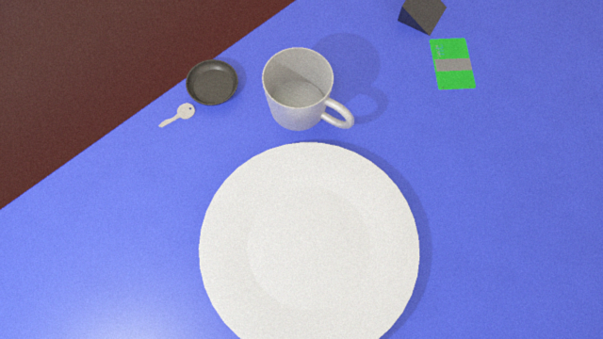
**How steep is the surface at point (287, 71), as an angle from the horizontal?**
85°

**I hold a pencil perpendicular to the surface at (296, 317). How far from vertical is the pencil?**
17°

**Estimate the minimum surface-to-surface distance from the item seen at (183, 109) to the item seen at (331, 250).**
4.3 in

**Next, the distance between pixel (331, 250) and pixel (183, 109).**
10.9 in

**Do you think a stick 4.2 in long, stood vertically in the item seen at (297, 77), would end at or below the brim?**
No

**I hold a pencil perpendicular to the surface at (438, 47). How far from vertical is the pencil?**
0°

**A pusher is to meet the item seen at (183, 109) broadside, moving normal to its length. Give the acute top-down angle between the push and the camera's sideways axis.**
64°

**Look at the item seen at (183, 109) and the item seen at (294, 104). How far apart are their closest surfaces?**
4.1 in

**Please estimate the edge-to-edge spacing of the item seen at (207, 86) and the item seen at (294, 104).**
1.8 in

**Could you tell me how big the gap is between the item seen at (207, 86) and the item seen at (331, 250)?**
3.7 in

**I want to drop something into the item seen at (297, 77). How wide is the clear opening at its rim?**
3.3 in

